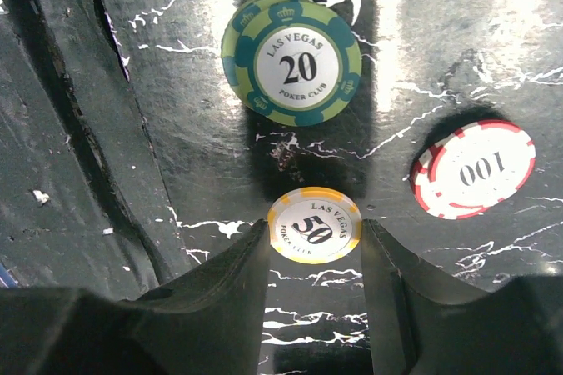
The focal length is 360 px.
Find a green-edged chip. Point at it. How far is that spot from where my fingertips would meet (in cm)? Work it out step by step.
Where the fingertips would meet: at (317, 225), depth ~ 14.9 cm
Green-edged chip: at (298, 53), depth ~ 11.2 cm
Forward = object depth - fingertip depth = 11.2 - 14.9 = -3.7 cm
Right of the fingertips ~ -0.5 cm
Down from the fingertips ~ -5.8 cm
Total distance = sqrt(forward**2 + right**2 + down**2) = sqrt((-3.7)**2 + (-0.5)**2 + (-5.8)**2) = 6.9 cm
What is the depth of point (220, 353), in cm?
7.2
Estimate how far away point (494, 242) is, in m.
0.178
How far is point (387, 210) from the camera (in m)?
0.163
